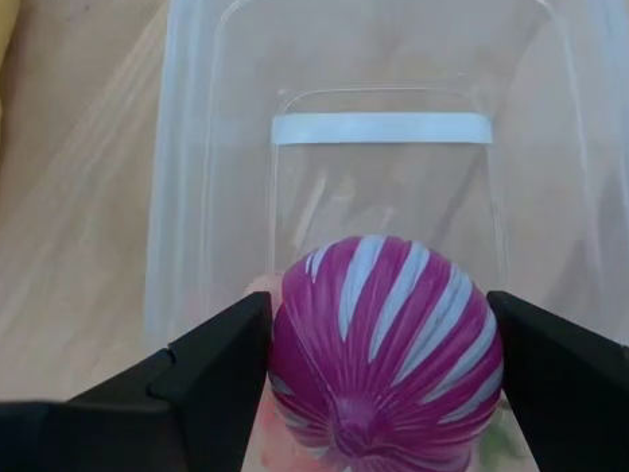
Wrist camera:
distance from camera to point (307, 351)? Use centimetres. 8.6 cm
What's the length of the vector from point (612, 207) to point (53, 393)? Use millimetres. 207 mm
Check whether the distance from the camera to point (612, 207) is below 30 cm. yes
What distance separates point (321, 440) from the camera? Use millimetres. 86 mm
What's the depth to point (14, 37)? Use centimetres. 18.2 cm
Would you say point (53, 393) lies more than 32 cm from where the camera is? no
